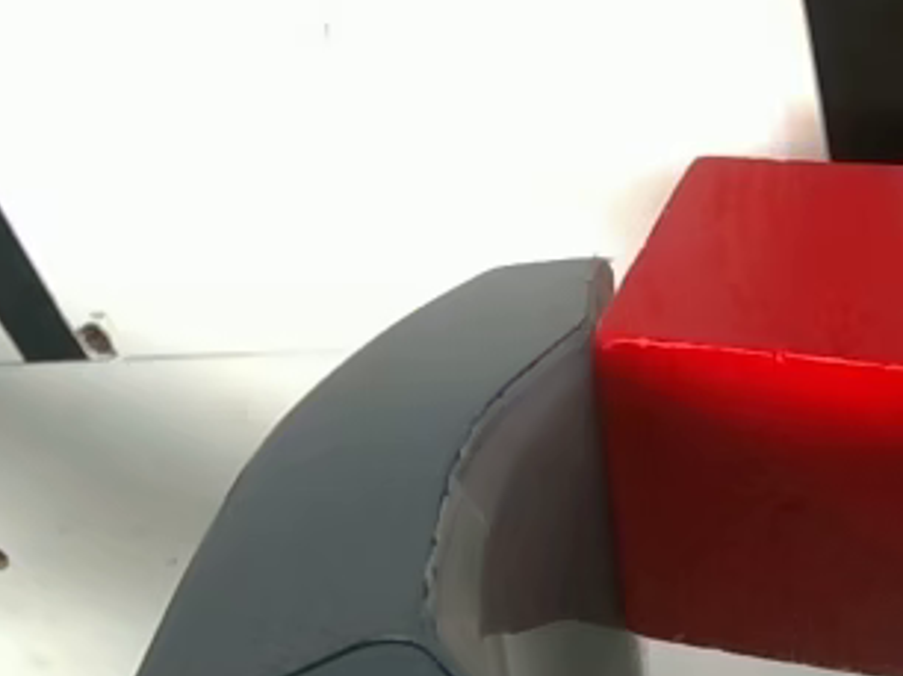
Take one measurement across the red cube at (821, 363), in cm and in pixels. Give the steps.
True size: about 5.4 cm
Edge pixels: (800, 663), (835, 165)
Size in the image = sqrt((835 - 800)^2 + (663 - 165)^2) = 499 px
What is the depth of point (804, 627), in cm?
11.6
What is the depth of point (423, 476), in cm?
8.9
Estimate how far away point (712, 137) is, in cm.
17.9
